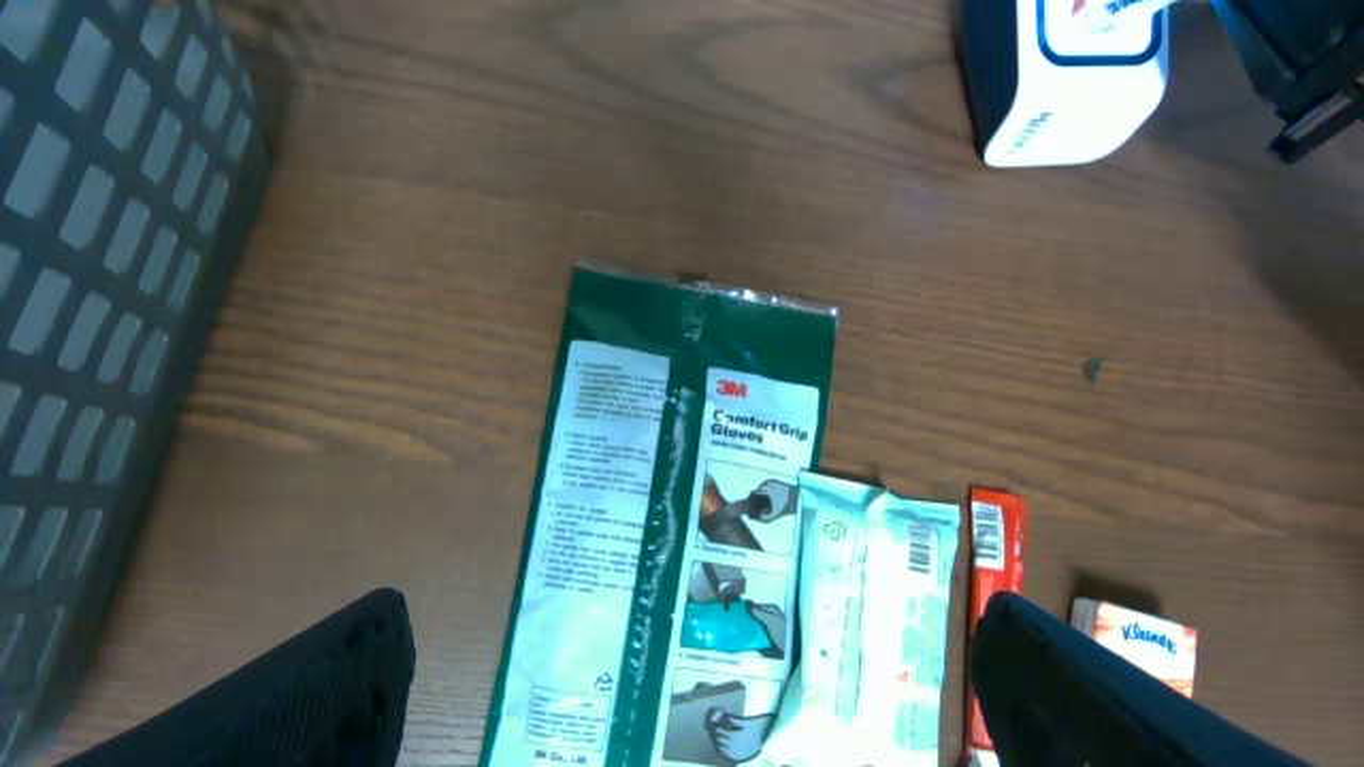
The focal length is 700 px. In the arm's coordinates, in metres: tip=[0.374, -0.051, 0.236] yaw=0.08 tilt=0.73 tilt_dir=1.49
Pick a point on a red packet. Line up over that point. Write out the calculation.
Red packet: at (996, 510)
Going straight down, the gripper lands at: (609, 586)
Gap right in the picture: about 0.197 m
Gap up in the picture: about 0.039 m
Picture right, in the arm's axes = (cos(yaw), sin(yaw)) = (cos(0.08), sin(0.08)) = (0.997, 0.080)
Picture up, in the arm's axes = (-sin(yaw), cos(yaw)) = (-0.080, 0.997)
Move = gap right * picture right + gap up * picture up = 0.197 * (0.997, 0.080) + 0.039 * (-0.080, 0.997) = (0.193, 0.055) m
Target = tip + move = (0.374, -0.051) + (0.193, 0.055) = (0.567, 0.004) m
Length of the move = sqrt(0.193^2 + 0.055^2) = 0.201 m
Already lined up (within 0.02 m)? 0.201 >= 0.02, so no
